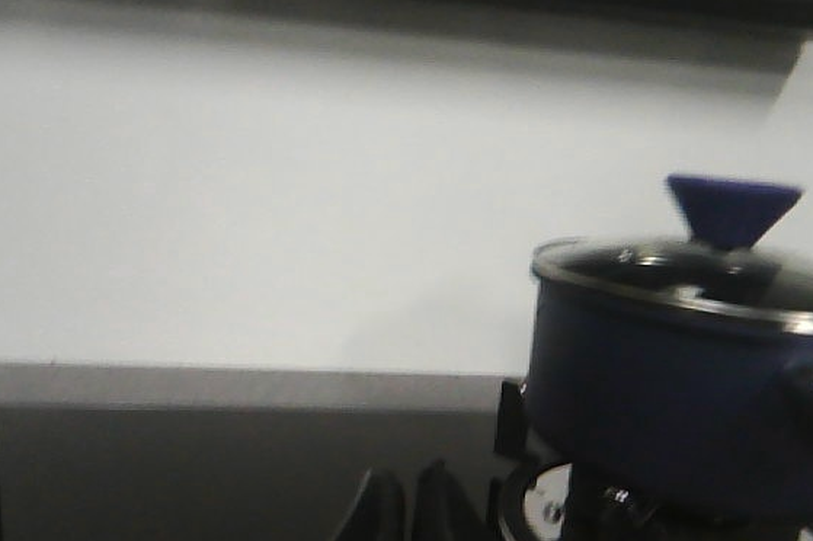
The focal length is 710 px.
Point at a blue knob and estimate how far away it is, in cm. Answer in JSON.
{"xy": [732, 208], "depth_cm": 30.6}
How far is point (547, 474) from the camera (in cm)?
43.1
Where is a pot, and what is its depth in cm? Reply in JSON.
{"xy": [688, 391], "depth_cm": 27.8}
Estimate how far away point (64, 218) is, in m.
0.535
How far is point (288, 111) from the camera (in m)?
0.536
